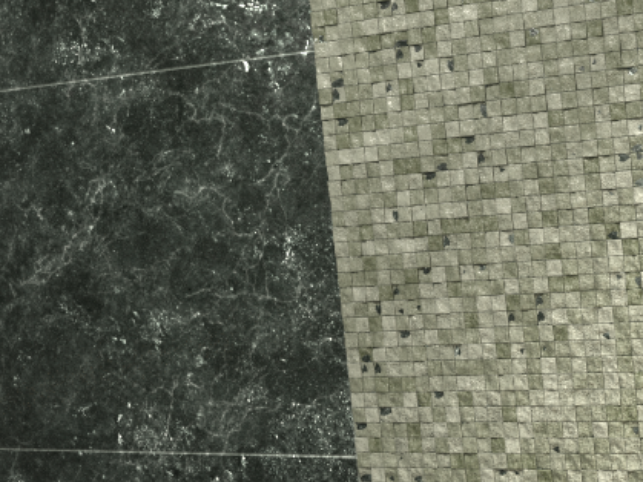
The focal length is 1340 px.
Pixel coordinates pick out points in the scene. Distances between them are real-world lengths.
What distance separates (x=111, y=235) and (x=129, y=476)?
1.18 feet

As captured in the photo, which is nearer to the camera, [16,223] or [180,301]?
[180,301]

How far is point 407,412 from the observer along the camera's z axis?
5.82 feet

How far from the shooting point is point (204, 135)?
1916 millimetres

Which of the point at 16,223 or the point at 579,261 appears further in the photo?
the point at 16,223

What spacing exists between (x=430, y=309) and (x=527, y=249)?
0.16 meters

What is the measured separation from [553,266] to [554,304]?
0.16ft

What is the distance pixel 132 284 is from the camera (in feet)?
6.60

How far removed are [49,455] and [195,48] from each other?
2.23ft

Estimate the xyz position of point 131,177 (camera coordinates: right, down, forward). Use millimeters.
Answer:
(-269, -91, 1994)

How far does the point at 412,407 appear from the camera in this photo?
177cm

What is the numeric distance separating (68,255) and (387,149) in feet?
1.88

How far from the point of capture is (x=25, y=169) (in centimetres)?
210

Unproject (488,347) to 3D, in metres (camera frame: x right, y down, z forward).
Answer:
(0.21, 0.14, 1.70)

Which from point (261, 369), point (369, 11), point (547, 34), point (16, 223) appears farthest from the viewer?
point (16, 223)

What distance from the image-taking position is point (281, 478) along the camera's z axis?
6.24ft

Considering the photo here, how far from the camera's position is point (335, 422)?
184cm

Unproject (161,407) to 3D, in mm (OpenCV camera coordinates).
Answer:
(-228, 243, 2006)

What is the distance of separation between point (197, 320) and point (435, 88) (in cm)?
51

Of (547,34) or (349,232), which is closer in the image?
(547,34)

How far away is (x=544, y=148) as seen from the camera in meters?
1.64

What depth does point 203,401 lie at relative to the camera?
6.44ft

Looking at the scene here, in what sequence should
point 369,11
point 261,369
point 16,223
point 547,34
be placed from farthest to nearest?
point 16,223, point 261,369, point 369,11, point 547,34
